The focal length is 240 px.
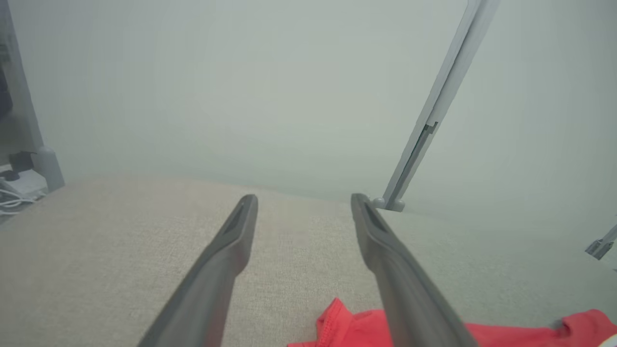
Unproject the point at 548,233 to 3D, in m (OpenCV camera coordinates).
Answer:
(0.934, 0.195, 0.877)

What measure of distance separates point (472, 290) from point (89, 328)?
1.336 feet

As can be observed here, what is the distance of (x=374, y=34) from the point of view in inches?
20.95

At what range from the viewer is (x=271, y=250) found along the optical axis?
0.289 metres

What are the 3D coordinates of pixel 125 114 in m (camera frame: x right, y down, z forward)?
(-0.458, -0.171, 0.568)

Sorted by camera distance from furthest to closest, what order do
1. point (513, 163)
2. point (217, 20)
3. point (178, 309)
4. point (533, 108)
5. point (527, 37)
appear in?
point (513, 163), point (533, 108), point (527, 37), point (217, 20), point (178, 309)

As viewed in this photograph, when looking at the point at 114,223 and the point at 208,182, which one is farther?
the point at 208,182

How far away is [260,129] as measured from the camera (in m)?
0.618

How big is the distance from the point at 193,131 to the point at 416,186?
68.3cm

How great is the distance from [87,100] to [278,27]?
49.1cm

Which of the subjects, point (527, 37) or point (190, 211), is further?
point (527, 37)

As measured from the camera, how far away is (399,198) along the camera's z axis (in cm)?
77.9

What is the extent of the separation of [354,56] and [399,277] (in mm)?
591

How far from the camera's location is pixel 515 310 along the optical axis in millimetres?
287

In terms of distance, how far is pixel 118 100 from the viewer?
0.551 m

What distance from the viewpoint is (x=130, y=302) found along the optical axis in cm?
20.1

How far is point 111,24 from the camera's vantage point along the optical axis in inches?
18.62

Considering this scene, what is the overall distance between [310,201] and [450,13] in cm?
54.2

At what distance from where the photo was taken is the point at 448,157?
0.714m

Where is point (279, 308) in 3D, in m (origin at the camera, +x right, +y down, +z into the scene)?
(-0.029, 0.121, 0.225)

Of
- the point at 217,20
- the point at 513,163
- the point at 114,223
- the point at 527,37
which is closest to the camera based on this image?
the point at 114,223

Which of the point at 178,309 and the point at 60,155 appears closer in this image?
the point at 178,309

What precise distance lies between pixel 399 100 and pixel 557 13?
16.90 inches
